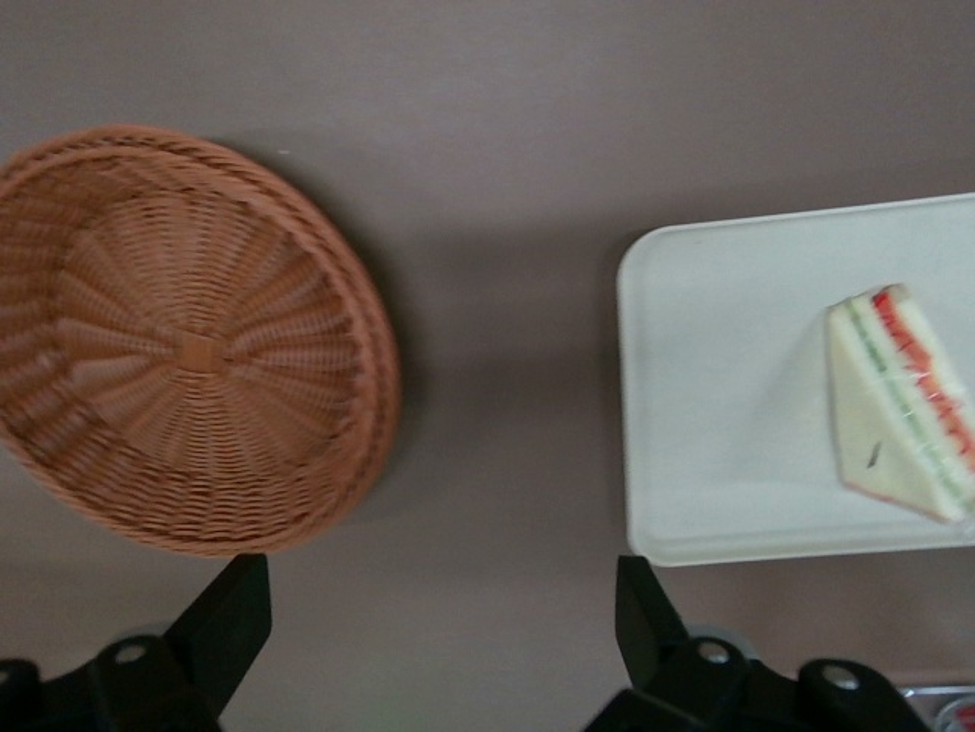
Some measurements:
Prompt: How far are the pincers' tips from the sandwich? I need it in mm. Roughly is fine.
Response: About 332 millimeters.

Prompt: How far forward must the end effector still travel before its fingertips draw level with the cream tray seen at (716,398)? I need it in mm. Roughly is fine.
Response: About 264 millimeters.

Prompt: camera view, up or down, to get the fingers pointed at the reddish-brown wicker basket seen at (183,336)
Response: Up.

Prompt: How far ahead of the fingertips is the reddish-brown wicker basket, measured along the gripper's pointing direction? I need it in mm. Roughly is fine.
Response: About 260 millimeters.

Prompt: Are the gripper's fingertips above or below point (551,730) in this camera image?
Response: Above.

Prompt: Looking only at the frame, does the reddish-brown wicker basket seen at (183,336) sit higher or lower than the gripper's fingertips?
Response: Higher.

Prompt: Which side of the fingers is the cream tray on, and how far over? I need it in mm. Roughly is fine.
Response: Right by 176 millimeters.

